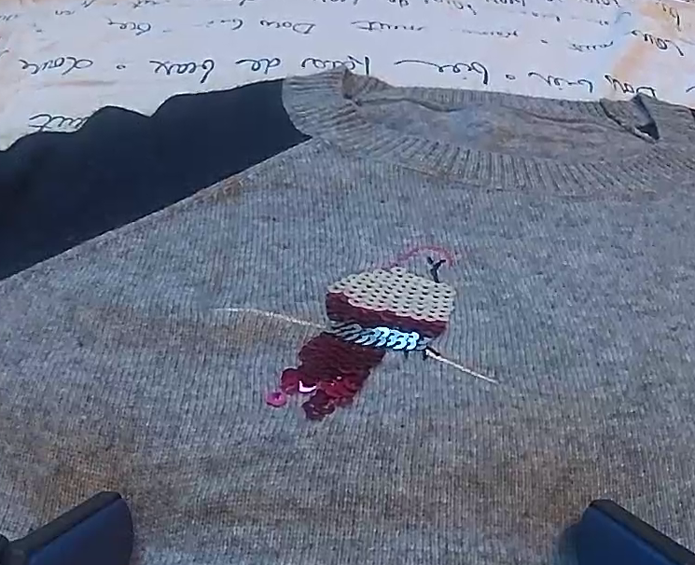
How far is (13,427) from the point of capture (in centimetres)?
14.7

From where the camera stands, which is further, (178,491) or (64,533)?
(178,491)

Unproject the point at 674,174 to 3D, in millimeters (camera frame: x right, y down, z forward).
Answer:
(139, -48, 273)

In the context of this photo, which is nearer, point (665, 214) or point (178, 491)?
point (178, 491)

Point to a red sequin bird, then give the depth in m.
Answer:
(372,330), 0.183 m

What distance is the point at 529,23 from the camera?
437 millimetres

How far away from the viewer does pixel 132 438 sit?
0.149 meters

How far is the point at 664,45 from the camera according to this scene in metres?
0.415

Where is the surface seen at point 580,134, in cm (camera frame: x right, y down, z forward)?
(10.4, -6.8, 29.6)

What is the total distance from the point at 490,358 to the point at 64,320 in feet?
0.372

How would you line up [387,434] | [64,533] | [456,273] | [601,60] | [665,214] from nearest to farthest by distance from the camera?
[64,533], [387,434], [456,273], [665,214], [601,60]

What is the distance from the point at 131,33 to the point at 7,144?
14.4 cm

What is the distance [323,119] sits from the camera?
0.283 m

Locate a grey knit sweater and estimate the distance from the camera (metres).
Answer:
(465, 461), 0.147 metres

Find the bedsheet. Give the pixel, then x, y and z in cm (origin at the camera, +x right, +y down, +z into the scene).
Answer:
(139,42), at (-12.2, -14.4, 38.3)

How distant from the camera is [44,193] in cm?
23.4

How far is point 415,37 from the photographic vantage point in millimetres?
393

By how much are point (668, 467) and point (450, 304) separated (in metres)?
0.076

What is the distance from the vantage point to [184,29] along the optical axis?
15.79 inches

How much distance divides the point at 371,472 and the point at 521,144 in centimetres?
17.8
